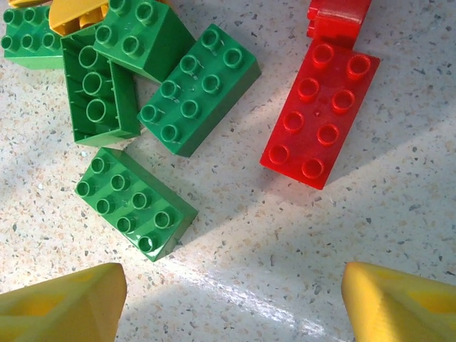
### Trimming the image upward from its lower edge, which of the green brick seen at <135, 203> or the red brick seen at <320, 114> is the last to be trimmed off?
The red brick

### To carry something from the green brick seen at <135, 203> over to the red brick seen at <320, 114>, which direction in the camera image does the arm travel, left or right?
Right

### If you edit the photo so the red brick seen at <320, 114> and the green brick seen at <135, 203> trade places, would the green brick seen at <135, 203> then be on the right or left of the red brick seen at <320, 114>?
Right

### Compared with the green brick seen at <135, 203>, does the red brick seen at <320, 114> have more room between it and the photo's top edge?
No

